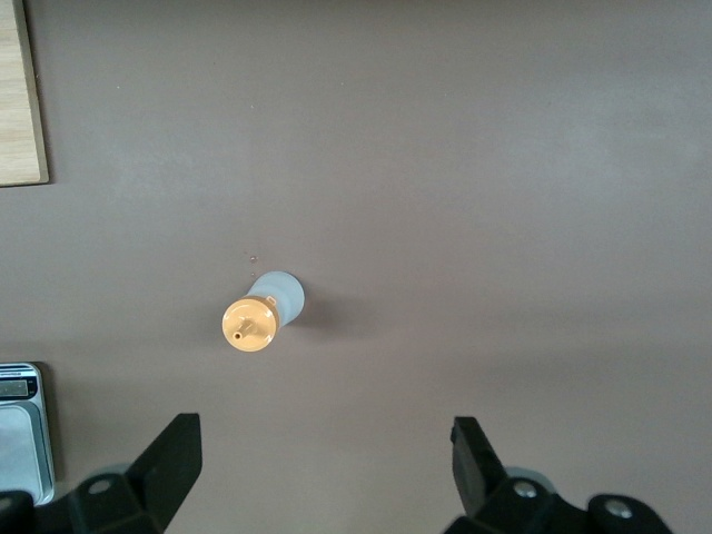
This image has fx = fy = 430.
need distance pixel x=625, y=156 to the bottle at x=264, y=313
Answer:
0.485 meters.
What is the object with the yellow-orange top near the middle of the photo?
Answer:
It looks like a small bottle with a pale blue body and a flip-top cap.
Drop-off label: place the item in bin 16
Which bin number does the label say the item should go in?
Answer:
The label says the item should go in bin 16.
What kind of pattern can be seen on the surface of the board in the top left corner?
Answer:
Light wood grain
How far does the camera sit from the bottle at x=264, y=313?
Answer:
0.416 meters.
distance from camera to pixel x=125, y=71?
Answer:
0.545 meters.
Is pixel x=345, y=455 out past 0.3 meters from the camera?
Answer:
Yes.
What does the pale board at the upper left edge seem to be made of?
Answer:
Wood or a wood-look material
